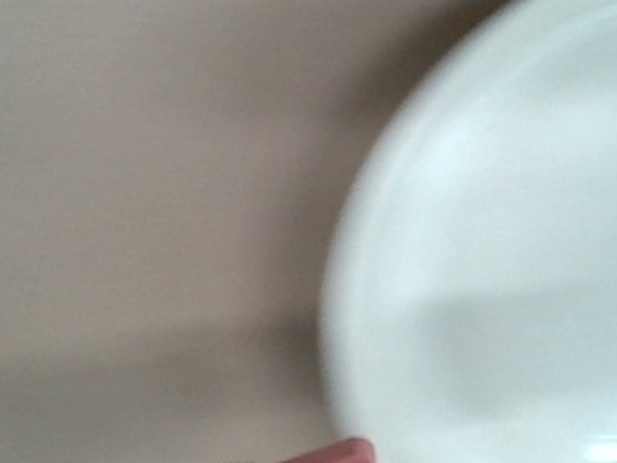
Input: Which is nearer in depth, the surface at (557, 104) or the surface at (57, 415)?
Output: the surface at (557, 104)
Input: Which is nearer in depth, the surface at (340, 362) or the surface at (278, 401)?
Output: the surface at (340, 362)
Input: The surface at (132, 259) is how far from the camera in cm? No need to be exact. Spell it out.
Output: twenty-two centimetres
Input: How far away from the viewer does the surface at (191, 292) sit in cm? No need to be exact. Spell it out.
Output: twenty-two centimetres
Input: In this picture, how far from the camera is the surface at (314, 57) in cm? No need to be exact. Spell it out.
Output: twenty centimetres
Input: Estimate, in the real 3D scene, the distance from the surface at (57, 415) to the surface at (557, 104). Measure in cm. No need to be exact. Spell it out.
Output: seventeen centimetres
